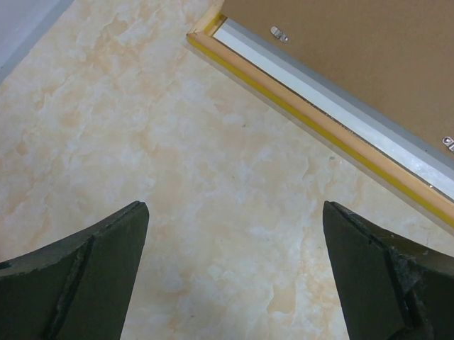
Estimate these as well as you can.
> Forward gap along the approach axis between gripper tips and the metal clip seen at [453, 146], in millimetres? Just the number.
137
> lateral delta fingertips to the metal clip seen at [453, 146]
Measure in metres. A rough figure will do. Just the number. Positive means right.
0.22
